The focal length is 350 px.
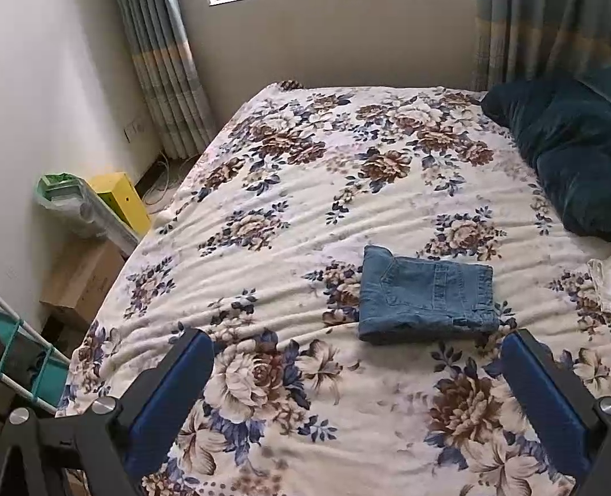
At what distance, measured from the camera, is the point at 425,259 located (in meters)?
0.789

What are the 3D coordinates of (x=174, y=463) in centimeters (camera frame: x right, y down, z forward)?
(-27.7, 43.0, 57.4)

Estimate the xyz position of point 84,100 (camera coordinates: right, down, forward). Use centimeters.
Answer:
(-125.5, -77.1, 153.7)

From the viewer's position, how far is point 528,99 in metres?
1.013

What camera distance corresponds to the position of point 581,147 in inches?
29.48

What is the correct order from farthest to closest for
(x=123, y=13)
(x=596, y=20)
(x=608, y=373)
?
(x=123, y=13) > (x=596, y=20) > (x=608, y=373)

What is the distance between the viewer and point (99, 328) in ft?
2.886

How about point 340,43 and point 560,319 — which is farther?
point 340,43

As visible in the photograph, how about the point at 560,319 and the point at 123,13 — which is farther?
the point at 123,13

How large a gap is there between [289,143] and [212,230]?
464mm

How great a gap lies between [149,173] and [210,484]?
2.089 metres

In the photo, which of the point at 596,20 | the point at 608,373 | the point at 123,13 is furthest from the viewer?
the point at 123,13

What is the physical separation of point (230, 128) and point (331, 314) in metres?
1.047

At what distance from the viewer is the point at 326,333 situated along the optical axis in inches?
28.82

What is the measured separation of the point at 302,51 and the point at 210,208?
1.143 metres

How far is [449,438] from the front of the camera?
0.540m

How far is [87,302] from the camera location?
1.356m

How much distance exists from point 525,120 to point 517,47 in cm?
59.9

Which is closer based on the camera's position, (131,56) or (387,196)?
(387,196)

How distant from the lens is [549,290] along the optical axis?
68.7cm

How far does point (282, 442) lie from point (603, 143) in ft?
3.641

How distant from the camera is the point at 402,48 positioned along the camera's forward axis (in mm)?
1539

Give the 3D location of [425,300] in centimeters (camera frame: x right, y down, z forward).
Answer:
(25.3, 11.5, 71.0)
